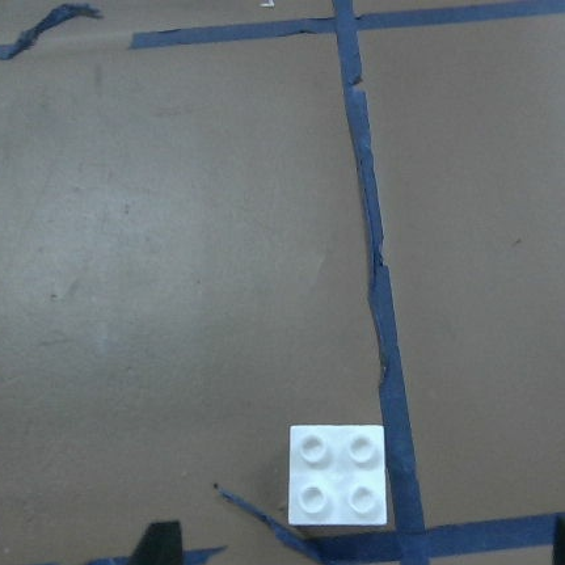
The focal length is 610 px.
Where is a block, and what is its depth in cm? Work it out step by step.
Position in the image: (336, 468)
Edges: (337, 426), (337, 523)
Size in the image = 523 - 426 = 97 px
True size: about 3.1 cm
Depth = focal length * true size / size in the image = 610 * 3.1 / 97 = 19.5 cm
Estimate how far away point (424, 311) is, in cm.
24.3
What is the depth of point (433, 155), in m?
0.268
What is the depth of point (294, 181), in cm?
26.5
